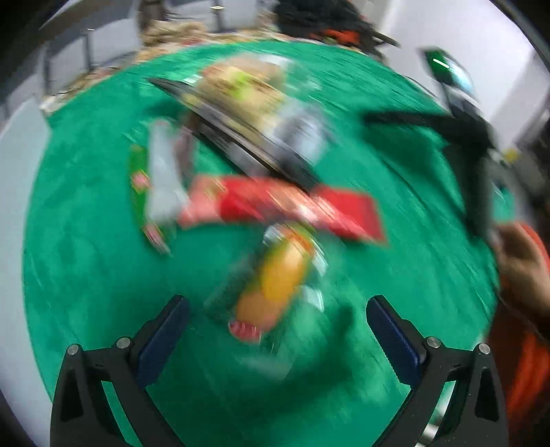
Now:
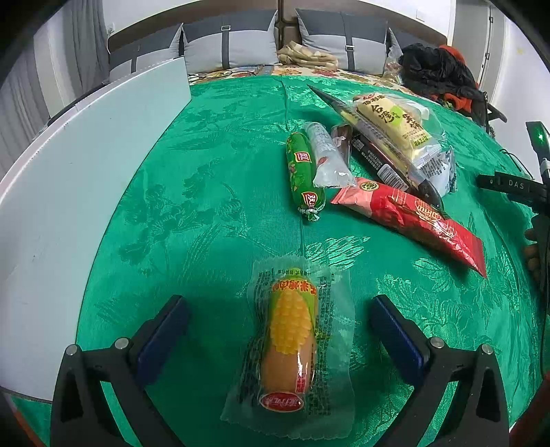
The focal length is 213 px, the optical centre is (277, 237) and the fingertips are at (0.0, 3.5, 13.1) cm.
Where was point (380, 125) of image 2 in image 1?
[224, 104]
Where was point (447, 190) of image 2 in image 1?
[323, 149]
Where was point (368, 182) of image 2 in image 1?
[213, 185]
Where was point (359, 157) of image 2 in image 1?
[211, 144]
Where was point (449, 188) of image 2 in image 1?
[326, 146]
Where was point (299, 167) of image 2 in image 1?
[141, 196]
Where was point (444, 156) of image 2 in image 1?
[309, 115]
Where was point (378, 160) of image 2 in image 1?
[229, 145]
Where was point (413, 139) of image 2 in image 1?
[265, 109]
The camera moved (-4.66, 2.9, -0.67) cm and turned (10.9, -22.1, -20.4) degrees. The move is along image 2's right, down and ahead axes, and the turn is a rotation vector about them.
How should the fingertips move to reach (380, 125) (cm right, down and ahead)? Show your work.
Match in image 1: (224, 104)
Lens distortion: too large to triangulate
Estimated depth ≈ 16.2 cm
Right of the camera ≈ 9.6 cm
Down from the camera ≈ -10.4 cm
Offset = (right, down, depth) - fingertips = (9.6, -10.4, 16.2) - (0.0, 3.5, 13.1) = (9.6, -13.9, 3.1) cm
Would the fingertips close on that exact spot? no
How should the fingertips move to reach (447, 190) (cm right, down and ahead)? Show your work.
Match in image 1: (323, 149)
Lens distortion: too large to triangulate
Estimated depth ≈ 15.7 cm
Right of the camera ≈ 16.9 cm
Down from the camera ≈ -4.6 cm
Offset = (right, down, depth) - fingertips = (16.9, -4.6, 15.7) - (0.0, 3.5, 13.1) = (16.9, -8.1, 2.6) cm
Would the fingertips close on that exact spot? no
